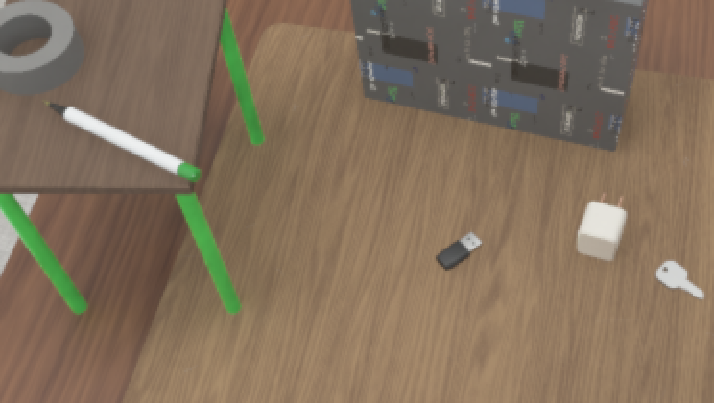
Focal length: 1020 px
The image puts the pen at [127, 142] at a depth of 580 mm.
Point [651, 33] appears at a camera distance of 825 mm.
Measured from the camera, the plug at [601, 229] is 689 mm away.
Point [461, 16] lies at roughly 702 mm from the camera.
Point [452, 382] has a depth from the camera of 665 mm.
The direct distance between the pen at [127, 142] and point [452, 382] works out to 253 mm.
From the lens, point [601, 70] is about 695 mm away.
The scene depth at point [167, 394] is 683 mm.
